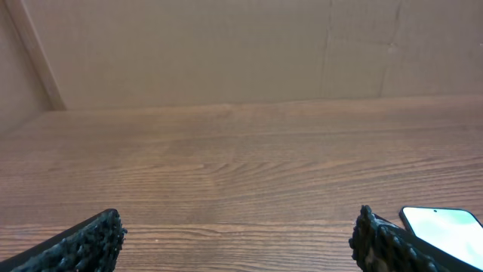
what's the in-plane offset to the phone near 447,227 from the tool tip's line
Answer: Right 8.9 inches and down 5.3 inches
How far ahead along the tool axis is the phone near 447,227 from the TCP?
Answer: 4.9 inches
